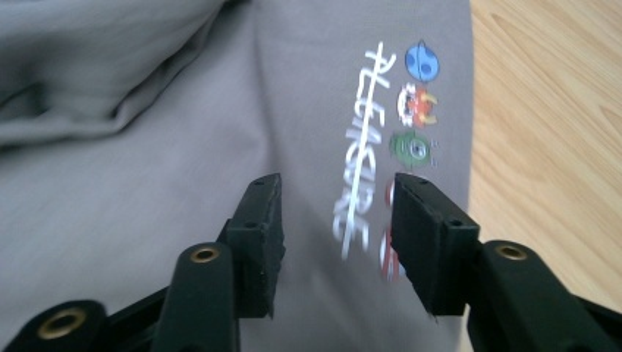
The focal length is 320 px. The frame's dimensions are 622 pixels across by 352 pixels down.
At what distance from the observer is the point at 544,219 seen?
142 millimetres

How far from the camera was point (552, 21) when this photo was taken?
19.0 cm

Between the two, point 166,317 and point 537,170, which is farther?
point 537,170

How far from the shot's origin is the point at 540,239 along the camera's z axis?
13.8 cm

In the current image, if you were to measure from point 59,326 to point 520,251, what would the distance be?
3.50 inches

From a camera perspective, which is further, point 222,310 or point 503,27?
point 503,27

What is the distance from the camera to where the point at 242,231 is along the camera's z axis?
0.236 ft

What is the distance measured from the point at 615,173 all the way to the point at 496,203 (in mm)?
67

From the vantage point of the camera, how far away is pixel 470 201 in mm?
135

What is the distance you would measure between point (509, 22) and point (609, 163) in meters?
0.09

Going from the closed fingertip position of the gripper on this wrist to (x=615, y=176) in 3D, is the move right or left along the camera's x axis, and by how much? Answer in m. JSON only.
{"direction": "right", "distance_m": 0.139}

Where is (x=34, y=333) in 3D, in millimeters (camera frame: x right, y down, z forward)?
(-45, 26, 52)

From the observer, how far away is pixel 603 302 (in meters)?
0.13

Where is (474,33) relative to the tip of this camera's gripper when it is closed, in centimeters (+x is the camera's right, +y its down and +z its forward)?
(8.4, -8.8, 6.8)

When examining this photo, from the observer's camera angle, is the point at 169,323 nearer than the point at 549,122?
Yes

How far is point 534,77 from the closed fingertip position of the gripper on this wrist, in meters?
0.14

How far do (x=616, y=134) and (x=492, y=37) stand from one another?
0.08 meters

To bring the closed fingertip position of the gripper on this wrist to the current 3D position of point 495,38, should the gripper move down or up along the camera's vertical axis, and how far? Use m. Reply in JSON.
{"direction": "up", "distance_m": 0.084}

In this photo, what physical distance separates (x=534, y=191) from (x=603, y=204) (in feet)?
0.11

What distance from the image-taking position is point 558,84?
17.2 cm

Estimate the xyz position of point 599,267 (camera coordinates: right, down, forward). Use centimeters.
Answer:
(12.4, 4.0, 13.6)

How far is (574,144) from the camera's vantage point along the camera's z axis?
0.521 ft

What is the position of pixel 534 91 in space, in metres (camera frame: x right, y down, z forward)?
(0.119, -0.045, 0.169)

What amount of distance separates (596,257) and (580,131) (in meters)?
0.07

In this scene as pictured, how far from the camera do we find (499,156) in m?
0.15
